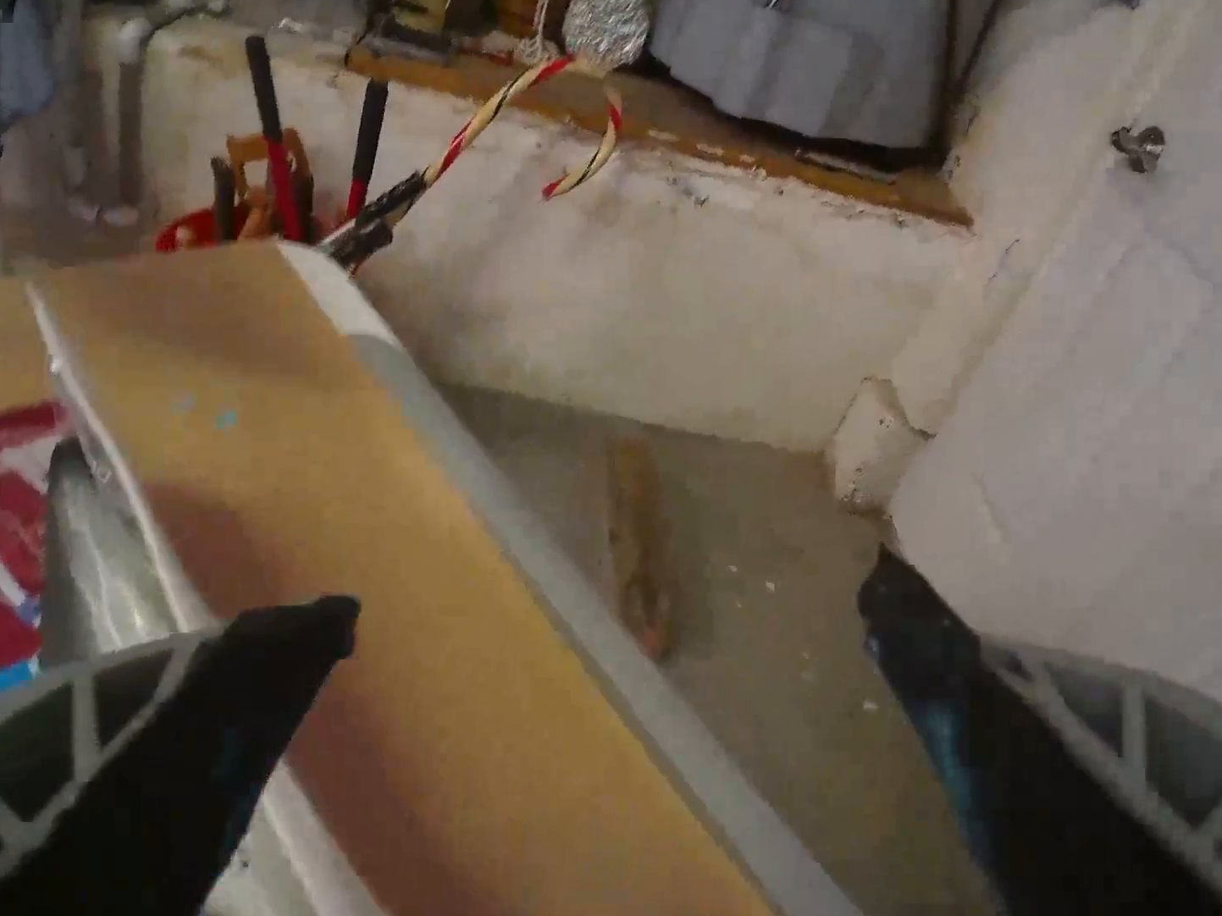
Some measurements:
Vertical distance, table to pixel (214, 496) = 0 mm
